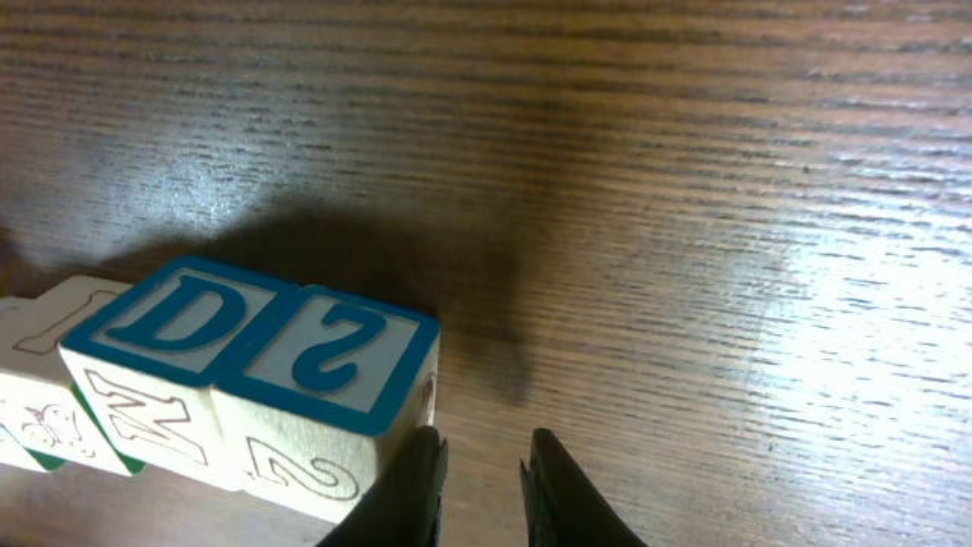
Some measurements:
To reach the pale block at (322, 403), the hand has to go left.
